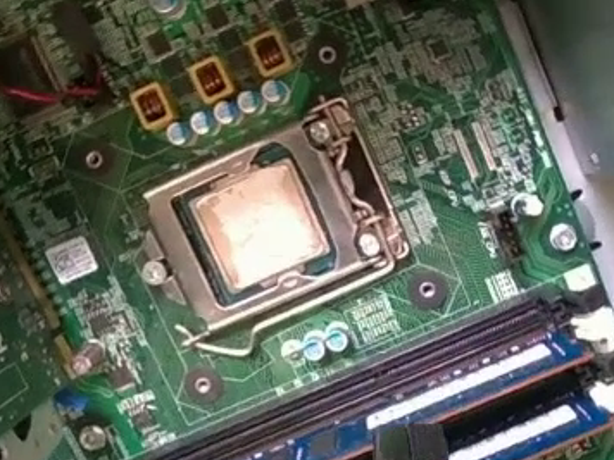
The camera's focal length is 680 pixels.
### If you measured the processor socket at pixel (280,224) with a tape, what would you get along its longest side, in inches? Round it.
approx. 3 inches

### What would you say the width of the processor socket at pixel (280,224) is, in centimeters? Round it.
approx. 5 centimeters

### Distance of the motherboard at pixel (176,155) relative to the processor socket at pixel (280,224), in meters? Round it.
approx. 0.04 meters

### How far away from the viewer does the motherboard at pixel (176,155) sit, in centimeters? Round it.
approx. 20 centimeters

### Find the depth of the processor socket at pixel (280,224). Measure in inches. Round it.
approx. 8 inches

